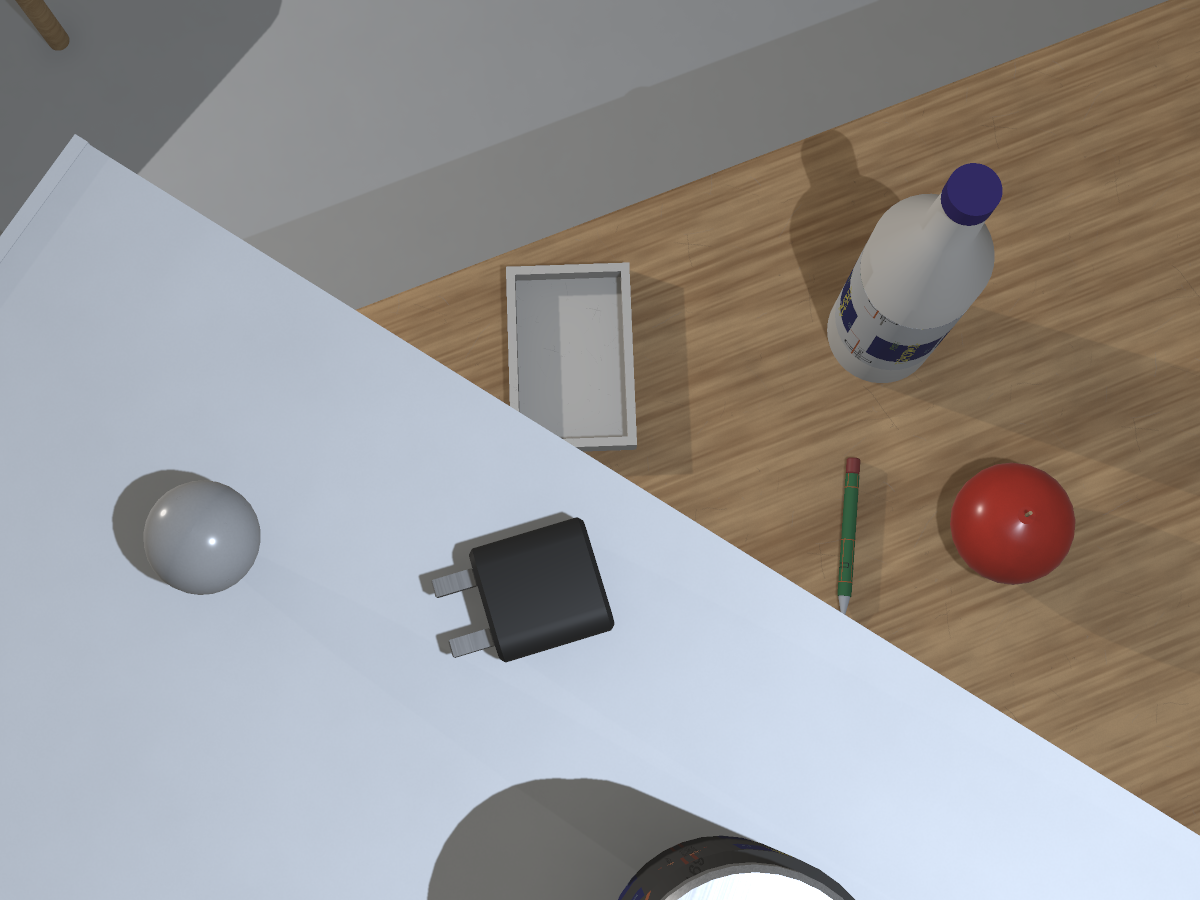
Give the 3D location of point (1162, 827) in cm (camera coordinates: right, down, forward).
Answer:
(19.7, 13.2, 59.1)

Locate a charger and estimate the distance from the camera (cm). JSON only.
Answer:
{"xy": [533, 592], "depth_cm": 58.6}

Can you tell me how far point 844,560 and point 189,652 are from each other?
2.128 ft

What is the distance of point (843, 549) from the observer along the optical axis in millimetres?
1169

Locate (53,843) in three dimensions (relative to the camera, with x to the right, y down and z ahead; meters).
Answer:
(-0.190, 0.137, 0.587)

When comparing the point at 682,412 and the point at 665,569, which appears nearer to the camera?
the point at 665,569

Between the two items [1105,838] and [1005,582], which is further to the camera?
[1005,582]

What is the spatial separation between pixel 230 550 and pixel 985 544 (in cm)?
66.2

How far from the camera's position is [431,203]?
84.98 inches

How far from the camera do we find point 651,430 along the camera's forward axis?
1192 millimetres

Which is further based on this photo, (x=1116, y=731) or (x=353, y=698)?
(x=1116, y=731)

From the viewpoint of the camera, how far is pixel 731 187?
1226 millimetres

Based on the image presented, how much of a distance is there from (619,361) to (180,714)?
64.3 centimetres

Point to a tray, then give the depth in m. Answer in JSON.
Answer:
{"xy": [573, 352], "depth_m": 1.199}

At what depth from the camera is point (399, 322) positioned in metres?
1.206

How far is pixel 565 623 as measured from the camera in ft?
1.919

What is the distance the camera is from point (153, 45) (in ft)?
7.204

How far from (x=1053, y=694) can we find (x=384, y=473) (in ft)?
2.266

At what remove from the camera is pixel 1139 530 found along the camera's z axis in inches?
46.50
